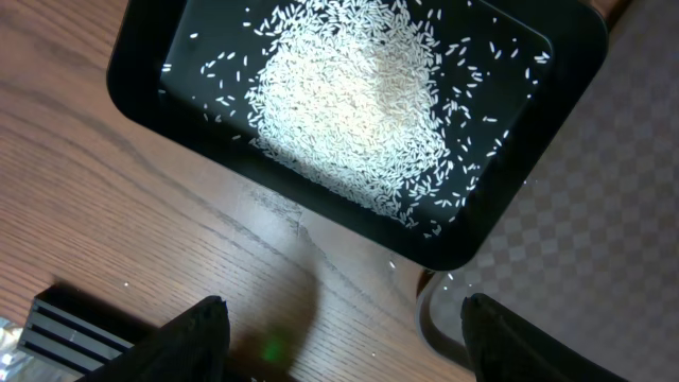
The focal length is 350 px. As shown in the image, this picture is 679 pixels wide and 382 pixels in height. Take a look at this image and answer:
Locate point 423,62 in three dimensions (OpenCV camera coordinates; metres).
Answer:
(0.058, -0.092, 0.243)

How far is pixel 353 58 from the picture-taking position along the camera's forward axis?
243 millimetres

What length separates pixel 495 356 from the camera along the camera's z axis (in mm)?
77

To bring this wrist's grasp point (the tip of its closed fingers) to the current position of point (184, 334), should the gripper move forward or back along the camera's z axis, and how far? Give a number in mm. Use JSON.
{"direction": "back", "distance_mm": 25}

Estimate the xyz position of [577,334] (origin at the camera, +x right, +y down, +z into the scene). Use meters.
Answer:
(0.201, 0.122, 0.290)

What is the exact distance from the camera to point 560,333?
0.291 metres

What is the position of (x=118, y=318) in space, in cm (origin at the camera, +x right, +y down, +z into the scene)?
(-20.5, 11.7, 31.3)

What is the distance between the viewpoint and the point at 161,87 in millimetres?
256

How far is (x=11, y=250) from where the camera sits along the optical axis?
0.301 meters

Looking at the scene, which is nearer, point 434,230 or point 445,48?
point 445,48

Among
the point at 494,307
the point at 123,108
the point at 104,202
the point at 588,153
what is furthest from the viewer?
the point at 104,202

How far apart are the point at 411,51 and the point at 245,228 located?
187 mm

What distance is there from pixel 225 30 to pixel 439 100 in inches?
6.36

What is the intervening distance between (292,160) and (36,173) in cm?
21.6

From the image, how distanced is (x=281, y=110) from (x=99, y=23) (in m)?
0.149

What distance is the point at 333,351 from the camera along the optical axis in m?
0.311

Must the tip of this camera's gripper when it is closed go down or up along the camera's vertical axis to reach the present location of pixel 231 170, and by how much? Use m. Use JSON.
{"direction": "up", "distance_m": 0.048}

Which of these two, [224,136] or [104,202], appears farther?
[104,202]

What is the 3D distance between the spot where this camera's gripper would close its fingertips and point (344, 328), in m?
0.227

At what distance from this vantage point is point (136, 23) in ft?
0.701

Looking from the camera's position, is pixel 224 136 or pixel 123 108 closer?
pixel 123 108

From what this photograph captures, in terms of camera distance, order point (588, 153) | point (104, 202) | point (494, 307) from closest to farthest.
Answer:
point (494, 307) < point (588, 153) < point (104, 202)

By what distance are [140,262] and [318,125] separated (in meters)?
0.197

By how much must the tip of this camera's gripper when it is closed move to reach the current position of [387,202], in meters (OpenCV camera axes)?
(0.037, -0.026, 0.174)

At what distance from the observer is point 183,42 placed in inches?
9.76

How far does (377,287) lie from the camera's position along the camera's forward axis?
293 mm

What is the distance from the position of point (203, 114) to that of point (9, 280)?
0.805ft
